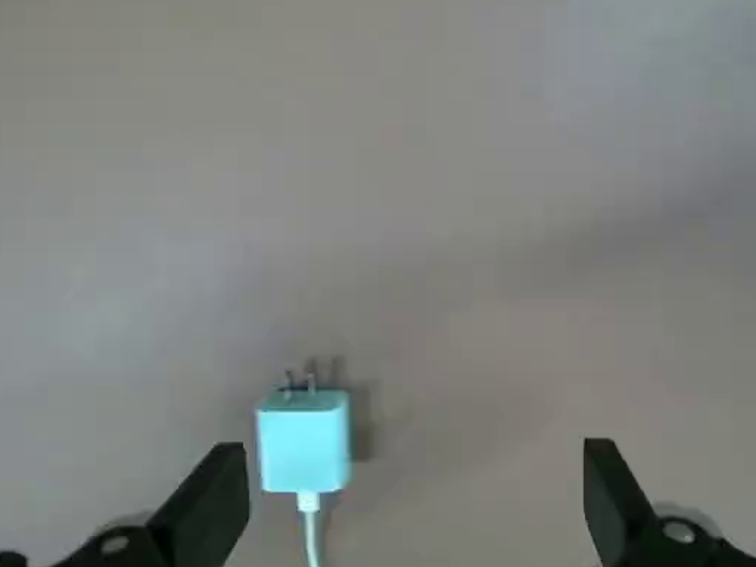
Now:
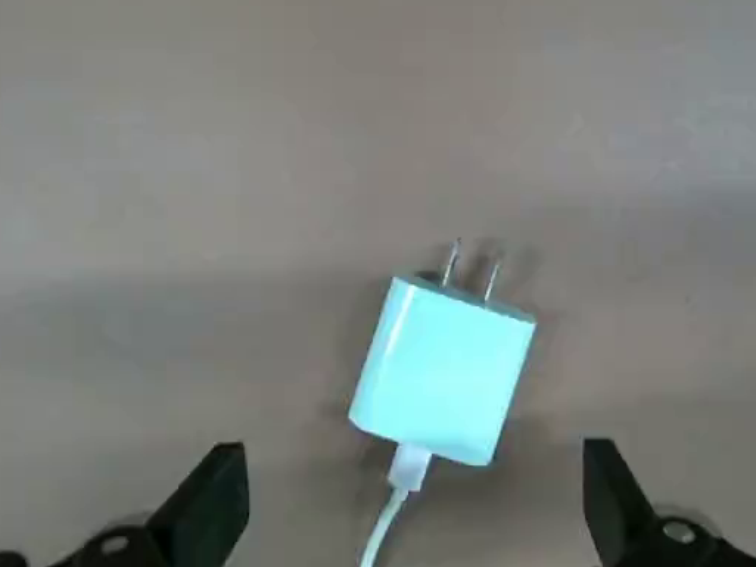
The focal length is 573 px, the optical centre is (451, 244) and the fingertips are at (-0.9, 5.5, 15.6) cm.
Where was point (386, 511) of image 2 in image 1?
[307, 534]
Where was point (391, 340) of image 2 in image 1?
[266, 443]
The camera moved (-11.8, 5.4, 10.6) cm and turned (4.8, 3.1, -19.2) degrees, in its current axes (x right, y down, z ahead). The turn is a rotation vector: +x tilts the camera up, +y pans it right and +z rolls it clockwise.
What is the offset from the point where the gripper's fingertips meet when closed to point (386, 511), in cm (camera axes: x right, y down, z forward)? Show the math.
Match in image 1: (307, 534)
Lens distortion: small
With the camera's turn undone = (307, 534) rotated by (-4.8, -3.1, 19.2) degrees = (165, 528)
Parallax in x = 165 - 386 = -221 px
Pixels from centre = 165 - 451 = -286 px
Depth = (focal length × move right - pixels from centre × move ahead) / parallax = (573 × (-11.8) - (-286) × 10.6) / (-221) = (-6761.4 - (-3031.6)) / (-221) = -3729.8 / (-221) = 16.9 cm
Right of the camera = (x - centre x) × depth / focal length = (386 - 451) × 16.9 / 573 = -1.9 cm
Down from the camera = (y - centre y) × depth / focal length = (511 - 244) × 16.9 / 573 = 7.9 cm
Offset = (right, down, depth) - fingertips = (-1.9, 7.9, 16.9) - (-0.9, 5.5, 15.6) = (-1.0, 2.4, 1.3) cm
Is that point where the fingertips would close? no
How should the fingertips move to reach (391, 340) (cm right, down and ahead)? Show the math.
Match in image 1: (266, 443)
Lens distortion: small
With the camera's turn undone = (266, 443) rotated by (-4.8, -3.1, 19.2) degrees = (159, 421)
Parallax in x = 159 - 391 = -232 px
Pixels from centre = 159 - 451 = -292 px
Depth = (focal length × move right - pixels from centre × move ahead) / parallax = (573 × (-11.8) - (-292) × 10.6) / (-232) = (-6761.4 - (-3095.2)) / (-232) = -3666.2 / (-232) = 15.8 cm
Right of the camera = (x - centre x) × depth / focal length = (391 - 451) × 15.8 / 573 = -1.7 cm
Down from the camera = (y - centre y) × depth / focal length = (340 - 244) × 15.8 / 573 = 2.6 cm
Offset = (right, down, depth) - fingertips = (-1.7, 2.6, 15.8) - (-0.9, 5.5, 15.6) = (-0.8, -2.9, 0.2) cm
Is that point where the fingertips would close? no
